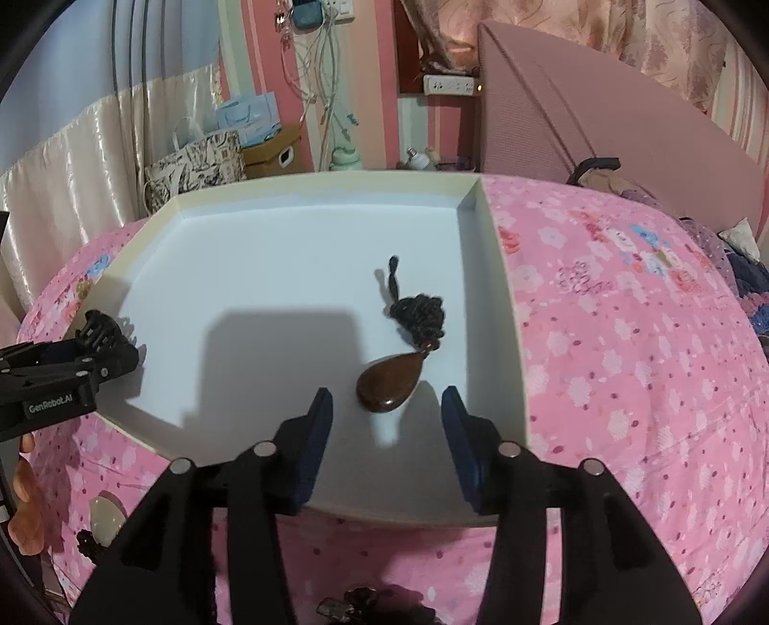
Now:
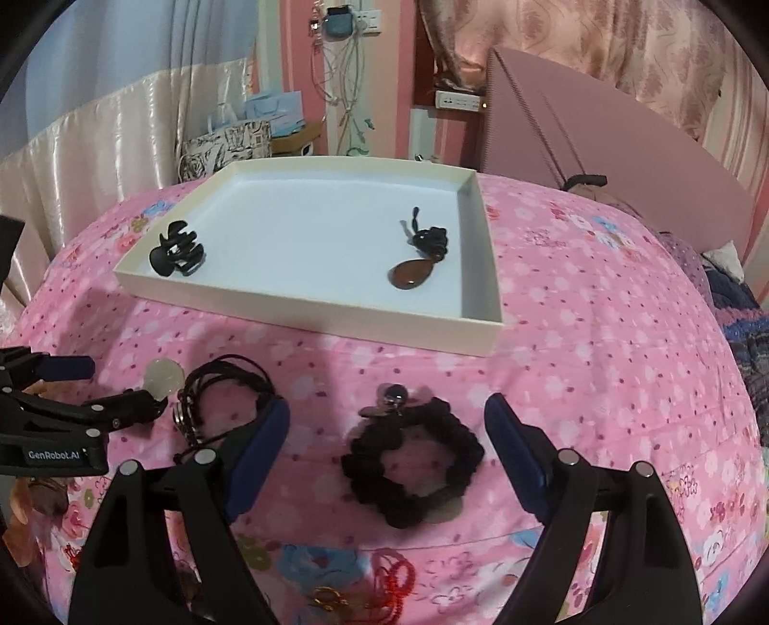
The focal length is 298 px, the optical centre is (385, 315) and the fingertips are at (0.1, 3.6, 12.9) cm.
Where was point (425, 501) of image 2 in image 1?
out of view
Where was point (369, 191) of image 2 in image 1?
[342, 219]
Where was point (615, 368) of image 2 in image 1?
[669, 491]
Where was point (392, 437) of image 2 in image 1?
out of view
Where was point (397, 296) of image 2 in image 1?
[370, 422]
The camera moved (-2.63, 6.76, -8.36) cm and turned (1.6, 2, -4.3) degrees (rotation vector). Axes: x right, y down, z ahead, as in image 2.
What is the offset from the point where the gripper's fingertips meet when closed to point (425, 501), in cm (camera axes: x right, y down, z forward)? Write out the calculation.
Same point in image 1: out of view, so can't triangulate
Estimated depth ≈ 11.4 cm
Right of the camera ≈ 1.8 cm
Down from the camera ≈ 8.4 cm
From the fingertips = (right, down, depth) - fingertips = (1.8, 8.4, 11.4) - (0.1, 3.6, 12.9) = (1.7, 4.8, -1.5) cm
Would the fingertips close on that exact spot? no
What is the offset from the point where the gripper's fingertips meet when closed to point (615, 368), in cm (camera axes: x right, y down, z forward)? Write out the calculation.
Same point in image 1: (669, 491)
Lens distortion: too large to triangulate
Estimated depth ≈ 16.6 cm
Right of the camera ≈ 16.8 cm
Down from the camera ≈ 3.8 cm
From the fingertips = (right, down, depth) - fingertips = (16.8, 3.8, 16.6) - (0.1, 3.6, 12.9) = (16.7, 0.2, 3.7) cm
Would the fingertips close on that exact spot? no
